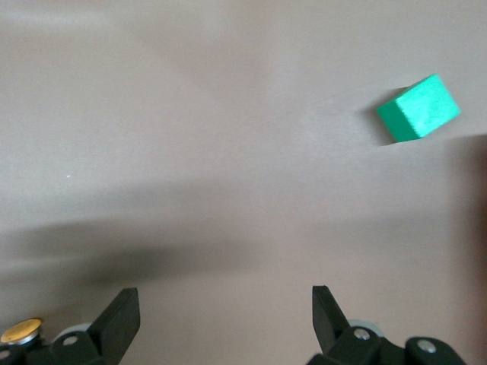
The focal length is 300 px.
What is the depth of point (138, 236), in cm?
36.1
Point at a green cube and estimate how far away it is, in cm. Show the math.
Location: (424, 106)
Endpoints: (405, 90), (431, 131)
Size in pixels = √((431 − 405)² + (131 − 90)²) = 49 px
True size ≈ 5.0 cm
Distance from the camera = focal length × true size / size in pixels = 300 × 5.0 / 49 = 30.6 cm
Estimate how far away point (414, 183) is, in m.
0.352
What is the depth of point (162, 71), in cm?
34.8
